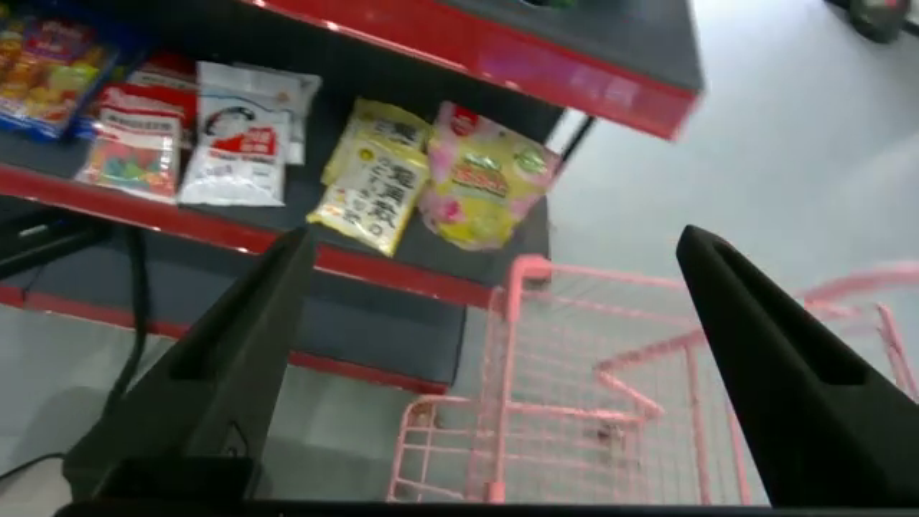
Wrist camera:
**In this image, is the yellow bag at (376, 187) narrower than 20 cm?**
Yes

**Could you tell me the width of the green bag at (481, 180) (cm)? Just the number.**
15.2

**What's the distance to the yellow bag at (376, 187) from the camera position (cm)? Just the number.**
72.1

